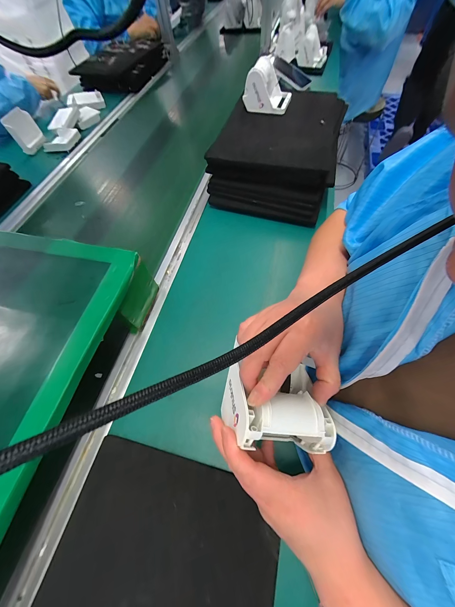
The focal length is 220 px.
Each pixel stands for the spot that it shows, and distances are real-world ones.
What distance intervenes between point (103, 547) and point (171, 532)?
77mm

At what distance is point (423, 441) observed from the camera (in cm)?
15.0

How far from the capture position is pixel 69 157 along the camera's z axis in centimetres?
70.8

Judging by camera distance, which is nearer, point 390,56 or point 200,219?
point 200,219

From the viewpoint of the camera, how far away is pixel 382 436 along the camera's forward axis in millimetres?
174

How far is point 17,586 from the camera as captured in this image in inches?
10.41

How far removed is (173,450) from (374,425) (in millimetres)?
252

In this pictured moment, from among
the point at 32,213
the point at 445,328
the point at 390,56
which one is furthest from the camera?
the point at 390,56

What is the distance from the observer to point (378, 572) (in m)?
0.179

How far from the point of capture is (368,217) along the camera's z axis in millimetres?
270

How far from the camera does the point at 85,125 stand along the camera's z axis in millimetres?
779

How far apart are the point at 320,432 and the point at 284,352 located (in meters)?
0.082

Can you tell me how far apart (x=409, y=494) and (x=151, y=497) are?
0.269m

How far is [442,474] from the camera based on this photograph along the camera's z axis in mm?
143

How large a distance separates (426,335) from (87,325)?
359mm

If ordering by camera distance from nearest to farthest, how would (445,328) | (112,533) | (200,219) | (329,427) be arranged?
(445,328)
(329,427)
(112,533)
(200,219)

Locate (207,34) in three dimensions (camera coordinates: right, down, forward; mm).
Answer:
(-107, -1416, 1172)

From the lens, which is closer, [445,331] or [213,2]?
[445,331]

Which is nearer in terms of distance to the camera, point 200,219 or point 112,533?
point 112,533

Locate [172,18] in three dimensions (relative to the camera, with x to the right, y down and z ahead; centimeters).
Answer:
(-26.5, -136.6, 106.8)

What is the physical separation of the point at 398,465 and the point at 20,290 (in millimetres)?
481

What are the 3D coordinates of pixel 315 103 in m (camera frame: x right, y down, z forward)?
(0.221, -0.502, 0.558)

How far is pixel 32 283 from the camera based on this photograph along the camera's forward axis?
13.02 inches
